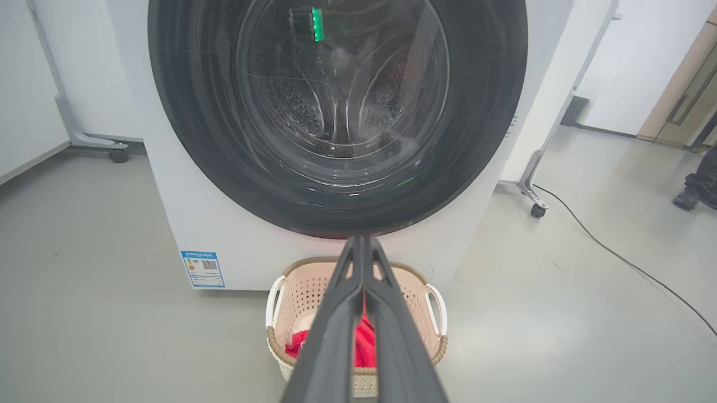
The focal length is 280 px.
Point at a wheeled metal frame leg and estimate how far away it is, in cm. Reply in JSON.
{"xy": [541, 206], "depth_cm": 106.8}
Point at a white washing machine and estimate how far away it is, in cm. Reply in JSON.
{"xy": [329, 109], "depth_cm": 43.2}
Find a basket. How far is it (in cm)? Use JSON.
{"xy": [299, 286], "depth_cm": 51.4}
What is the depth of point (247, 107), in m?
0.390
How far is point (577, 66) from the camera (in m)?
0.912
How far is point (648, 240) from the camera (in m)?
1.052
